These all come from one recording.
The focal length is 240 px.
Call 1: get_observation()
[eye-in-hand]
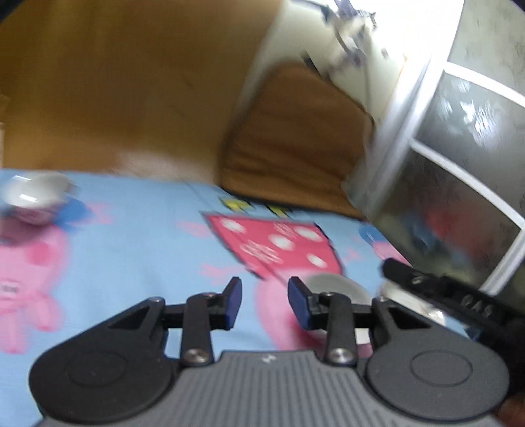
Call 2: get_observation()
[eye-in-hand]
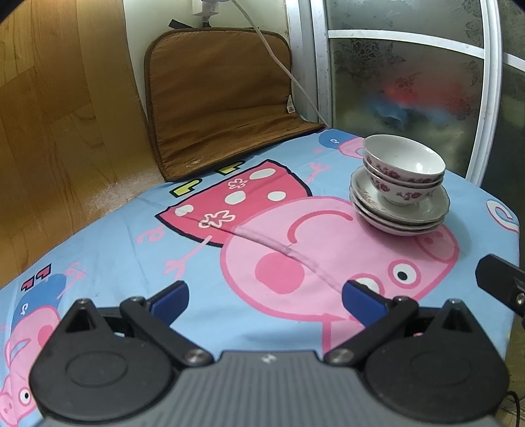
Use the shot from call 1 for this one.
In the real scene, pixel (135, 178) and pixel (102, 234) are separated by 6 inches, point to point.
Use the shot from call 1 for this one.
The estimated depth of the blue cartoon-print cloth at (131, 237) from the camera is 9 inches.
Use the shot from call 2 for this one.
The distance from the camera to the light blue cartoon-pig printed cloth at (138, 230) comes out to 12 inches.
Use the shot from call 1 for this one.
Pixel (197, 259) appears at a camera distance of 10 inches.
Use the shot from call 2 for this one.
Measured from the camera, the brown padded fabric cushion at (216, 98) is 18 inches away.
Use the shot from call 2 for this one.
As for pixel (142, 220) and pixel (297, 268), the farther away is pixel (142, 220).
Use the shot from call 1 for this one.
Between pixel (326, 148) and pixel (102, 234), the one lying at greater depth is pixel (326, 148).
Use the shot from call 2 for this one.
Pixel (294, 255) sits 9 inches from the camera.
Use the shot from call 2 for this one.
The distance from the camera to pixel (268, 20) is 18 inches.
